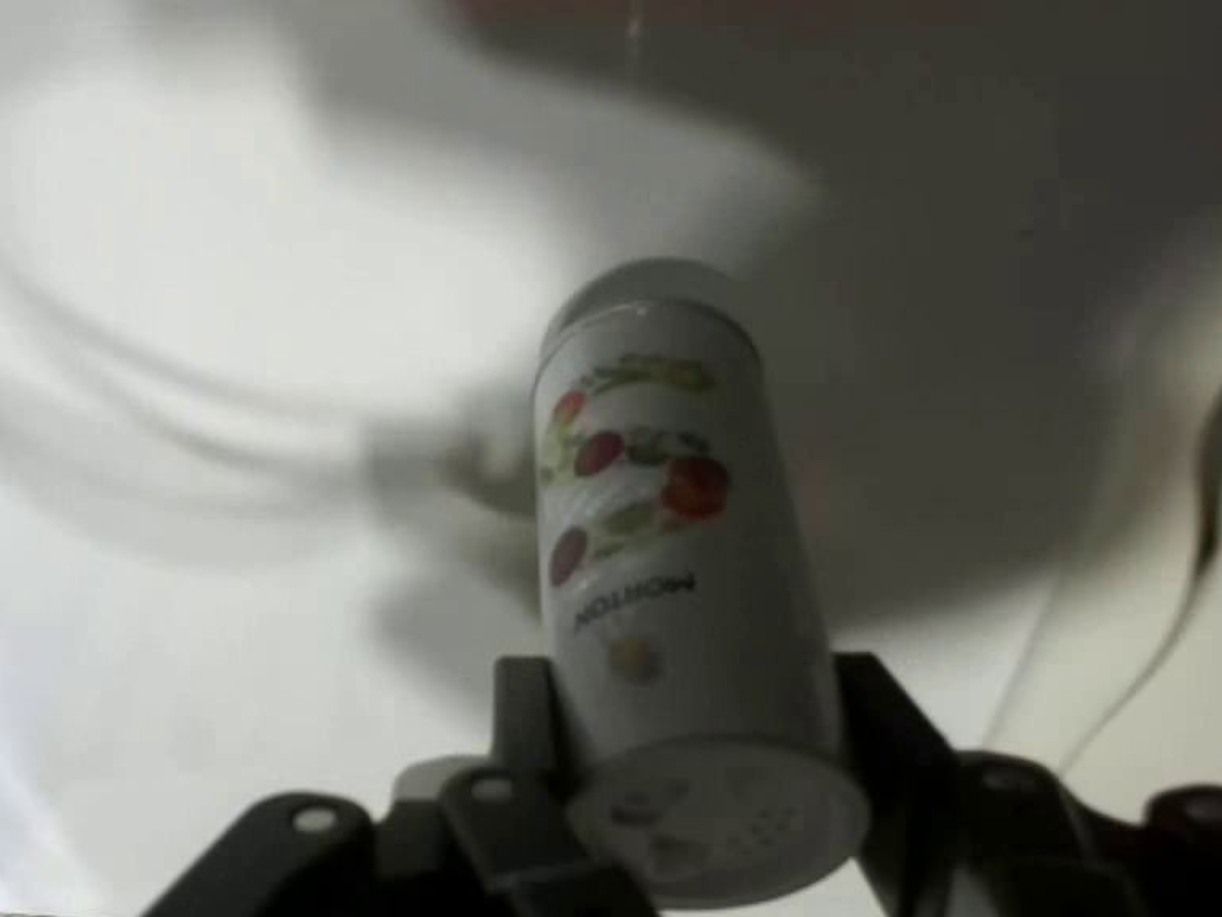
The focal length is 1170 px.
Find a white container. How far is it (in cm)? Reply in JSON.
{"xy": [722, 804], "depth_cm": 14.4}
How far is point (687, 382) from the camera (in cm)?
17.6
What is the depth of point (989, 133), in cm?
19.8
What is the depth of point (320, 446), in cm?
26.8
